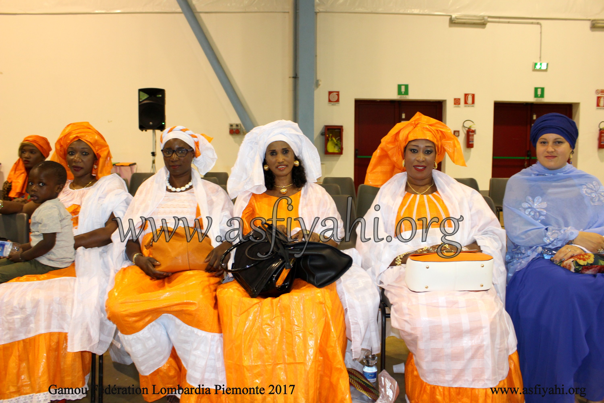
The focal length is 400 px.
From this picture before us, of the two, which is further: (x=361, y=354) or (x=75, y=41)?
(x=75, y=41)

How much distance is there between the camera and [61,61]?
701 cm

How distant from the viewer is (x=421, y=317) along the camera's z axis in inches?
73.7

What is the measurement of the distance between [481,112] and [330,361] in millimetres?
6913

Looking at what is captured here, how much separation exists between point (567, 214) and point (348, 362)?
1531 millimetres

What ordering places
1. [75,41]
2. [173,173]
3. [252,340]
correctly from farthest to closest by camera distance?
[75,41] > [173,173] > [252,340]

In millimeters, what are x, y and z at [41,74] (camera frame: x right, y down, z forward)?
(-4555, -2210, 7023)

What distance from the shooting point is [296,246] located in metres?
1.99

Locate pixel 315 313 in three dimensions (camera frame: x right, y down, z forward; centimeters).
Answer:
(6, 52, 188)

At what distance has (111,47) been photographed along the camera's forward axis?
23.1 ft

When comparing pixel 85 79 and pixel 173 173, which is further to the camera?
pixel 85 79

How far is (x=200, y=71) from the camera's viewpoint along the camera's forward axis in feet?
23.6

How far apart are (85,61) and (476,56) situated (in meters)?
6.98

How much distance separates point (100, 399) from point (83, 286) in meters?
0.60

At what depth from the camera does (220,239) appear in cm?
231

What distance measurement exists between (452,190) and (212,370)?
1.70 metres

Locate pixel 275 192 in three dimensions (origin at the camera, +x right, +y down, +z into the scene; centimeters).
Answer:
(-17, -5, 252)

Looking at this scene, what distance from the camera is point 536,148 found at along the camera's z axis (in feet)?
8.20

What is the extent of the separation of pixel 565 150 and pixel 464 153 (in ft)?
17.6

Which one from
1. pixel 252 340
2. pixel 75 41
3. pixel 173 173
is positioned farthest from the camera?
pixel 75 41

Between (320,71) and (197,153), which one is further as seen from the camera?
(320,71)

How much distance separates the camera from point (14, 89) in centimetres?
703

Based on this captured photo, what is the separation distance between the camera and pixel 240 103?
23.4 feet
